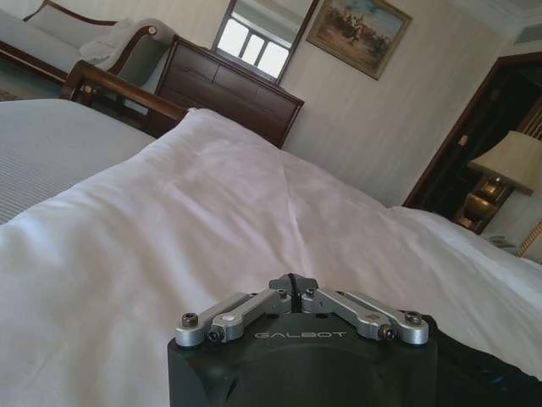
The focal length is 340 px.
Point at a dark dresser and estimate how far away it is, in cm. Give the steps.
Position in the image: (229, 84)
Opposite edges: (167, 66), (293, 121)
Apparent span = sqrt((293 - 167)**2 + (121 - 66)**2) = 137 px
True span ~ 109.9 cm
Distance from the camera = focal length * true span / apparent span = 340 * 109.9 / 137 = 272.7 cm
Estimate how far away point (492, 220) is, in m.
2.458
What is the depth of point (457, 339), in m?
0.490
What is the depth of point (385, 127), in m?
3.364
